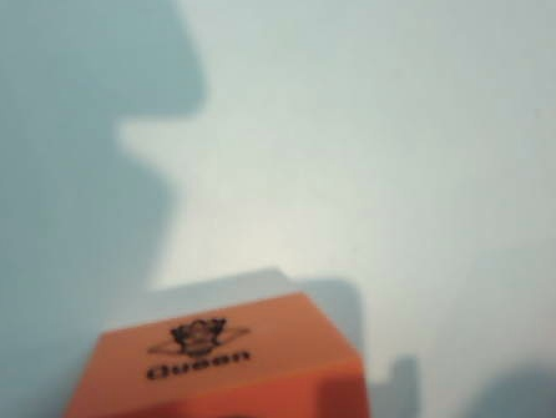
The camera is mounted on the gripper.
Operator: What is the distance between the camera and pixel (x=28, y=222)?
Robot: 5.2 inches.
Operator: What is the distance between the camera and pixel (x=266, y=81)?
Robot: 5.5 inches.
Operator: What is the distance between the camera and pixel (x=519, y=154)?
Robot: 5.9 inches.
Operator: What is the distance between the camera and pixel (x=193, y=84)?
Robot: 5.4 inches.
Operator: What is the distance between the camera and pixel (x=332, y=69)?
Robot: 5.6 inches.
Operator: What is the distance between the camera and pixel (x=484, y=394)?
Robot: 6.1 inches.
